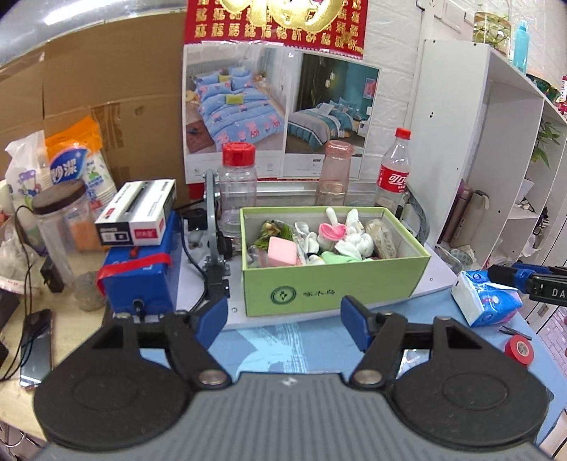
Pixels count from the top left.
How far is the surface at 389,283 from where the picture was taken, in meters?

about 0.386 meters

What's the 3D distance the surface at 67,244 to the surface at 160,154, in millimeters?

about 271 millimeters

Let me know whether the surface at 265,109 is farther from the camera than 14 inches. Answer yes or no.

yes

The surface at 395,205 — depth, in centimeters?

about 53.9 centimeters

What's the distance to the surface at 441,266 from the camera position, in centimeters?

about 50.7 centimeters

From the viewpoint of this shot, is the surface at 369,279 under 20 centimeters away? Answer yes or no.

no

